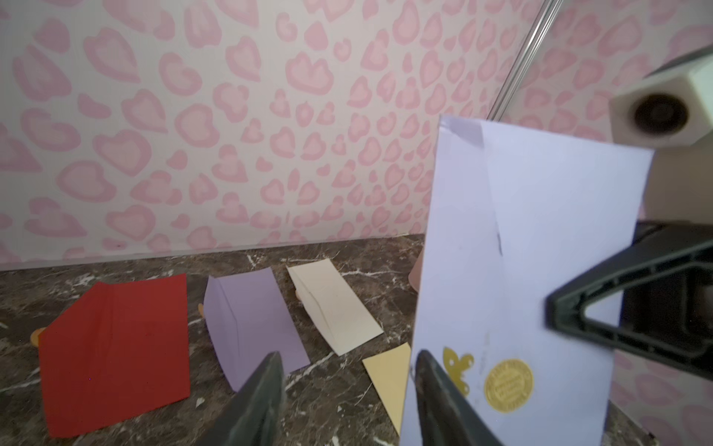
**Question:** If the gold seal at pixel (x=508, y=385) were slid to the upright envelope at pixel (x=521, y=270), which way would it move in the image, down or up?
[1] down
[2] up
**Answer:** 2

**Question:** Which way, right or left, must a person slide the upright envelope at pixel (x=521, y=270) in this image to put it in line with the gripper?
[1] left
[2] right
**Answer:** 1

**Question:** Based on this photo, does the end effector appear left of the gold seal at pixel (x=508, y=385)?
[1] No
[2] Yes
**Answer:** 2

